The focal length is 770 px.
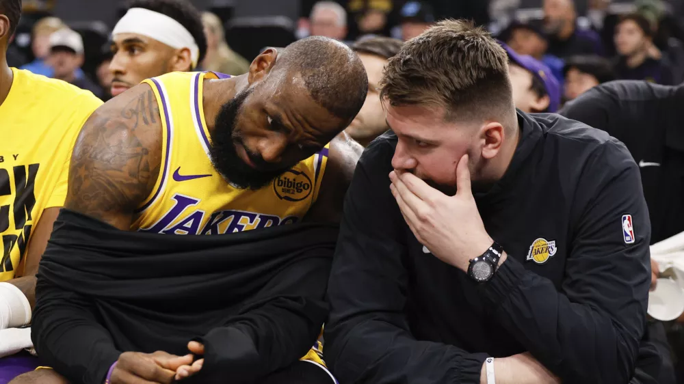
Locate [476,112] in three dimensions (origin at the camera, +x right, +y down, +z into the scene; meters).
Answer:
(0.39, -0.23, 2.22)

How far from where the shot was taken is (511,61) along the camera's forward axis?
4.02 metres

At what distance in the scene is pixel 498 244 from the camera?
87.0 inches

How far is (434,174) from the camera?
2252 mm

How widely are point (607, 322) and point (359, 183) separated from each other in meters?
0.84

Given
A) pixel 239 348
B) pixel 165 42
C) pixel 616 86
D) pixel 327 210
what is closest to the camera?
pixel 239 348

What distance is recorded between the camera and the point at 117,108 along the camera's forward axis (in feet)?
8.00

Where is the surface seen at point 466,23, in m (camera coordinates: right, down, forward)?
(0.38, -0.51, 2.34)

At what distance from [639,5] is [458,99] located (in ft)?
24.3

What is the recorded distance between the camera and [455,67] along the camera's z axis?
218cm

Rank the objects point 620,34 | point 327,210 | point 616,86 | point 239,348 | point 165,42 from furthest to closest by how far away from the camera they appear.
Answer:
point 620,34 → point 165,42 → point 616,86 → point 327,210 → point 239,348

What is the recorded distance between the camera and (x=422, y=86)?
86.3 inches

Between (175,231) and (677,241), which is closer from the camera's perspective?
(175,231)

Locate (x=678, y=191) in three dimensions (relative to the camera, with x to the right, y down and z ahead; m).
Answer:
(1.49, 0.00, 3.43)

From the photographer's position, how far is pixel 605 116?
337cm

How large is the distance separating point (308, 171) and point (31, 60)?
785cm

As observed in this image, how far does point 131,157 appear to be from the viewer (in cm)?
234

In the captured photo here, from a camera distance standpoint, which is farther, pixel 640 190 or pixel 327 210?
pixel 327 210

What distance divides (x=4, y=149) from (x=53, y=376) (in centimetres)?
96

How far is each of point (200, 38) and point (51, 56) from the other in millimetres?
4127

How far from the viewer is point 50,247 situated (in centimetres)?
239

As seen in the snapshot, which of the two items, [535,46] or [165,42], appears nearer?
[165,42]

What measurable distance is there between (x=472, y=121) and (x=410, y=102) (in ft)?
0.63
